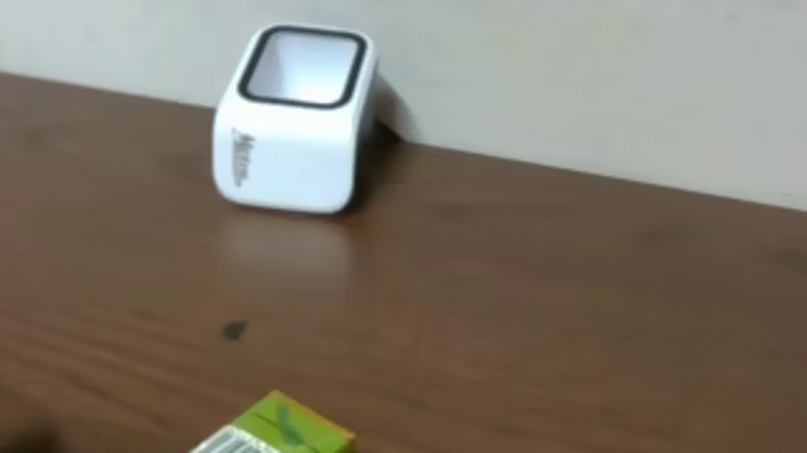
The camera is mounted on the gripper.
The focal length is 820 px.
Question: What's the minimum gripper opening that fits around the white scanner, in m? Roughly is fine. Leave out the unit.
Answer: 0.09

